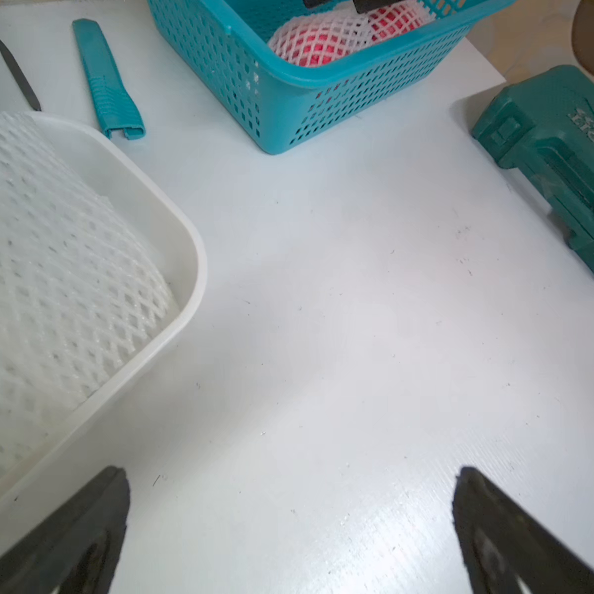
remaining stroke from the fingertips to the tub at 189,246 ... 123 mm
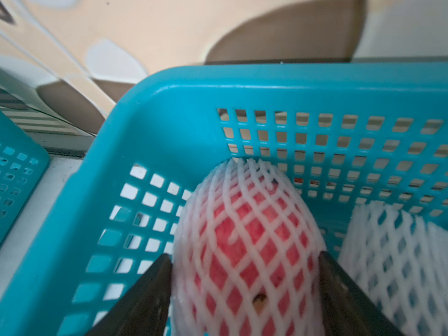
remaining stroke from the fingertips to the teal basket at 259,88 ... 31 mm
